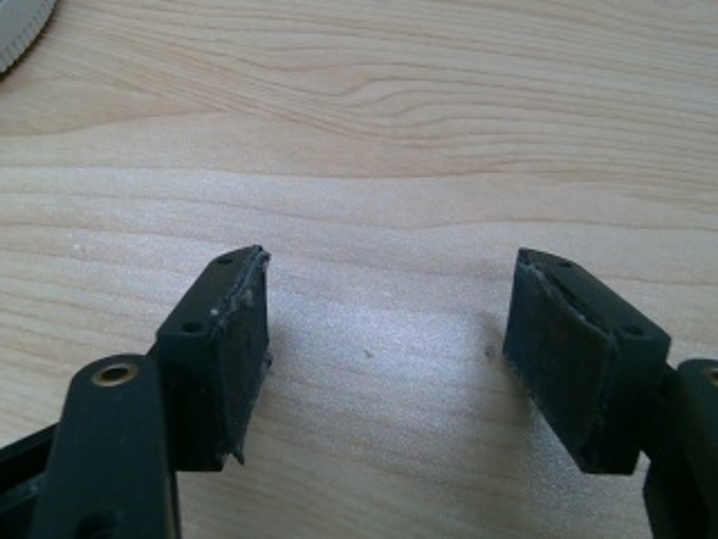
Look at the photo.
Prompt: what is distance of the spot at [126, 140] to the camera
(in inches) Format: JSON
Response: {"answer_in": 5.3}

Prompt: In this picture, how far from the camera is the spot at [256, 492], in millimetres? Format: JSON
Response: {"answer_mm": 93}

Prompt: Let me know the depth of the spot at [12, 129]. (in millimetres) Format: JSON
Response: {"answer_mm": 137}

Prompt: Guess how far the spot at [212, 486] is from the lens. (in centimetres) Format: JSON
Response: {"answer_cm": 9.3}

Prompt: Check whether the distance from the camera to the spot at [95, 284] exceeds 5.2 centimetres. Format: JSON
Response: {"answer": true}

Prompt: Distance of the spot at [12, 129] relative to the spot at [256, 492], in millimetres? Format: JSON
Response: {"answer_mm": 123}

